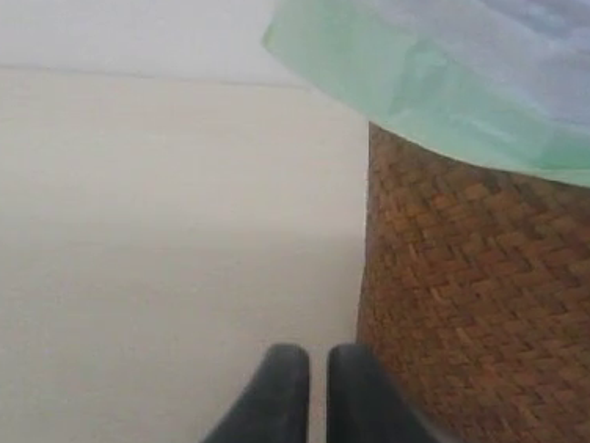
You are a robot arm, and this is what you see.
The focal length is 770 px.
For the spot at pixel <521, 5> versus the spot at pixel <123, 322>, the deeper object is the spot at pixel <123, 322>.
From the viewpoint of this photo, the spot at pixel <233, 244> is 46.9 cm away.
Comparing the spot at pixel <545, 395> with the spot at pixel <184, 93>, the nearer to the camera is the spot at pixel <545, 395>.
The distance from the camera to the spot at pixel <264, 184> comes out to 53.3 cm.
